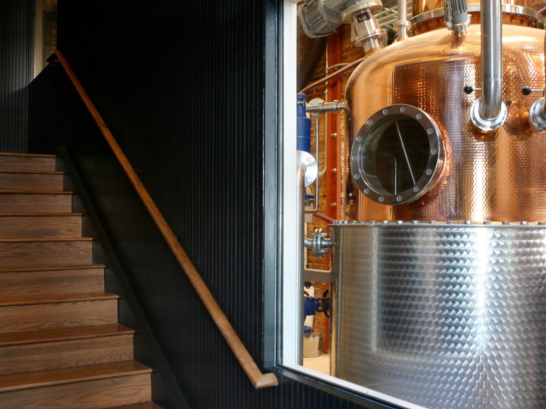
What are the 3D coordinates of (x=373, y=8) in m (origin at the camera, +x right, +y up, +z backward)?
(0.42, 0.84, -2.65)

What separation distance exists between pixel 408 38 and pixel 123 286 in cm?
196

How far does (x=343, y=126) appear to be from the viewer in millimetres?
3442

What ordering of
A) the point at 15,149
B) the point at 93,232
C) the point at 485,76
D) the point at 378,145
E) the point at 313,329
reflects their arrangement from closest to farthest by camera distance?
the point at 485,76, the point at 378,145, the point at 313,329, the point at 93,232, the point at 15,149

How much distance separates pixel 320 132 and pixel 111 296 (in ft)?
6.78

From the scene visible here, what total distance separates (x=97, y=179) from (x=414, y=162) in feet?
7.72

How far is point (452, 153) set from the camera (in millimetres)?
2068

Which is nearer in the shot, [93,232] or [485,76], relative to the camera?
[485,76]

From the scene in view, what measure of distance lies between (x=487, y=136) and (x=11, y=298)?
8.12 ft

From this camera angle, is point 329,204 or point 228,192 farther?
point 329,204

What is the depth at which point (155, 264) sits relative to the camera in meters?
3.02

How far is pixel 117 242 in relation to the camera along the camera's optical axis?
11.7 feet

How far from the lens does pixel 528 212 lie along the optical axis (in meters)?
1.99

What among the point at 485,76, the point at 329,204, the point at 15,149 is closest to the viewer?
the point at 485,76

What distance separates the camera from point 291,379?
205 centimetres

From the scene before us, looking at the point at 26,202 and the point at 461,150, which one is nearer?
the point at 461,150

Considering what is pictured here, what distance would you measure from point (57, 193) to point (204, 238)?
188cm

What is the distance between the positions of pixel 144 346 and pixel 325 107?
4.71ft

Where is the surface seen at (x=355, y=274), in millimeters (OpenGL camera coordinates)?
(304, -257, -2262)

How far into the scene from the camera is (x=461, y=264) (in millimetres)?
1956

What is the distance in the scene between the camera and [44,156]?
14.9ft

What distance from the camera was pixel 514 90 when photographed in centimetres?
204

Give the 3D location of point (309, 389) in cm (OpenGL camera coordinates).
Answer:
(12, -60, -198)
